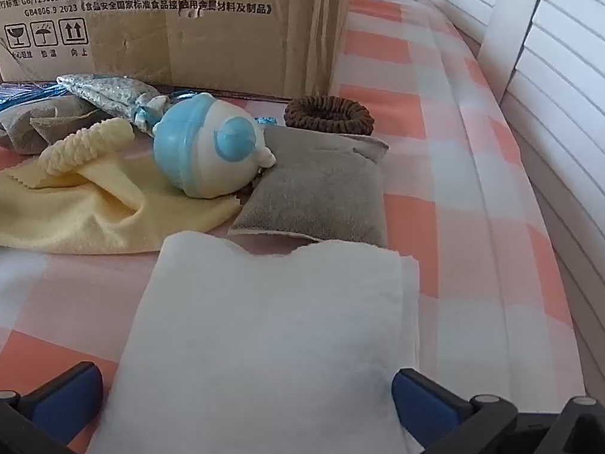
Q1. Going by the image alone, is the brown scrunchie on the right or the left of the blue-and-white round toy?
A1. Right

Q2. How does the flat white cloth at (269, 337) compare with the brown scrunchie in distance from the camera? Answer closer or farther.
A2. Closer

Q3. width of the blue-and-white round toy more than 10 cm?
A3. Nope

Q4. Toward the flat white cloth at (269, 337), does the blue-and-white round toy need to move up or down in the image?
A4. Down

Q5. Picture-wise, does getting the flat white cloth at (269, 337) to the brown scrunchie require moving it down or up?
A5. Up

